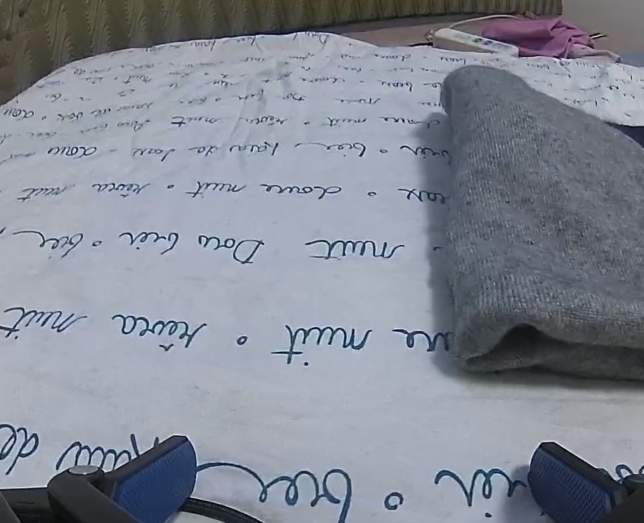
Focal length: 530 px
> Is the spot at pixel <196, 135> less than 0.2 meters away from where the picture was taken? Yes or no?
No.
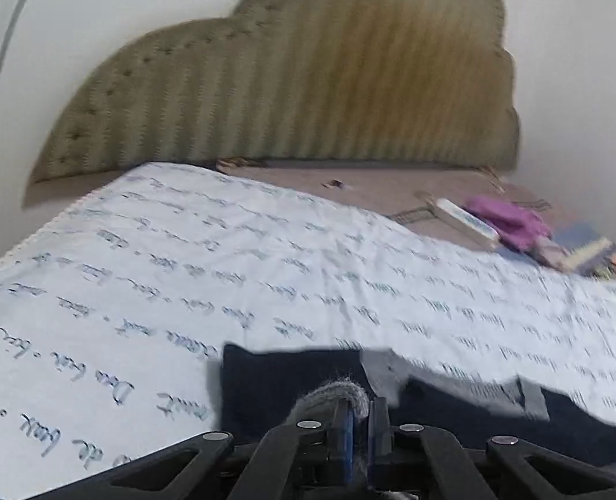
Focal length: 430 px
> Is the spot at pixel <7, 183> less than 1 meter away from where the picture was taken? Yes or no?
Yes.
